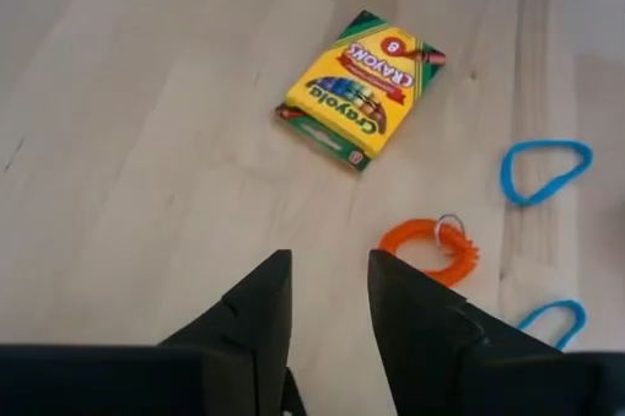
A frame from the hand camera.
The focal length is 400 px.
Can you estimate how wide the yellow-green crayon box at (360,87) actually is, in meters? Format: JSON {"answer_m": 0.072}
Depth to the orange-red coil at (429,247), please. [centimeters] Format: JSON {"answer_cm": 23.6}
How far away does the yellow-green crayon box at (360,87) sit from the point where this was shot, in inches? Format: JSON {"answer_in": 10.4}
